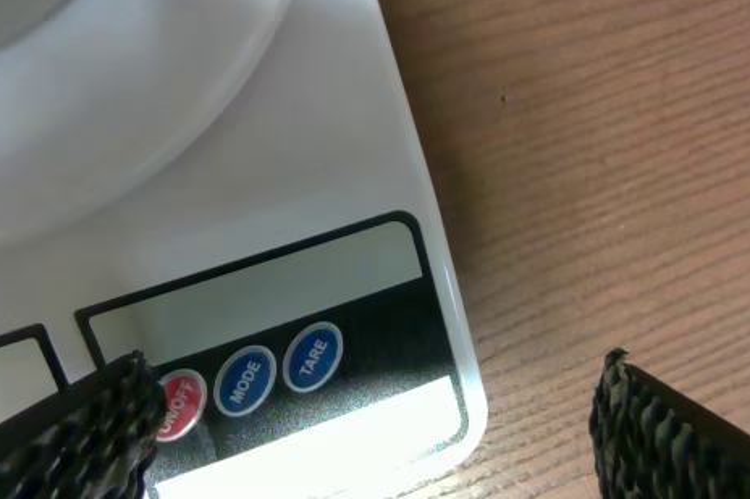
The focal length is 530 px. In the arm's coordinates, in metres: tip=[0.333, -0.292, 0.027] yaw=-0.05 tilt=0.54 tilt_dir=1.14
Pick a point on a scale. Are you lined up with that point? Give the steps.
Scale: pixel (348, 160)
Going straight down, the gripper lands at: (361, 372)
Error right in the image ≈ -0.005 m
Error up in the image ≈ 0.044 m
Image right, in the arm's axes = (cos(yaw), sin(yaw)) = (cos(-0.05), sin(-0.05)) = (0.999, -0.050)
Image up, in the arm's axes = (-sin(yaw), cos(yaw)) = (0.050, 0.999)
Move = error right × image right + error up × image up = -0.005 × (0.999, -0.050) + 0.044 × (0.050, 0.999) = (-0.003, 0.044) m
New position = tip + move = (0.333, -0.292) + (-0.003, 0.044) = (0.330, -0.248) m
Distance to move = √((-0.003)² + 0.044²) = 0.044 m
Lined up (within 0.02 m)? 0.044 ≥ 0.02, so no
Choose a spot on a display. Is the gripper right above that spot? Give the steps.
Display: pixel (257, 288)
Going straight down, the gripper lands at: (361, 372)
Error right in the image ≈ -0.022 m
Error up in the image ≈ 0.018 m
Image right, in the arm's axes = (cos(yaw), sin(yaw)) = (cos(-0.05), sin(-0.05)) = (0.999, -0.050)
Image up, in the arm's axes = (-sin(yaw), cos(yaw)) = (0.050, 0.999)
Move = error right × image right + error up × image up = -0.022 × (0.999, -0.050) + 0.018 × (0.050, 0.999) = (-0.021, 0.019) m
New position = tip + move = (0.333, -0.292) + (-0.021, 0.019) = (0.312, -0.273) m
Distance to move = √((-0.021)² + 0.019²) = 0.028 m
Lined up (within 0.02 m)? 0.028 ≥ 0.02, so no
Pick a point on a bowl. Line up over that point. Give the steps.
Bowl: pixel (57, 47)
Going straight down, the gripper lands at: (361, 372)
Error right in the image ≈ -0.053 m
Error up in the image ≈ 0.056 m
Image right, in the arm's axes = (cos(yaw), sin(yaw)) = (cos(-0.05), sin(-0.05)) = (0.999, -0.050)
Image up, in the arm's axes = (-sin(yaw), cos(yaw)) = (0.050, 0.999)
Move = error right × image right + error up × image up = -0.053 × (0.999, -0.050) + 0.056 × (0.050, 0.999) = (-0.050, 0.059) m
New position = tip + move = (0.333, -0.292) + (-0.050, 0.059) = (0.283, -0.233) m
Distance to move = √((-0.050)² + 0.059²) = 0.077 m
Lined up already (within 0.02 m)? 0.077 ≥ 0.02, so no
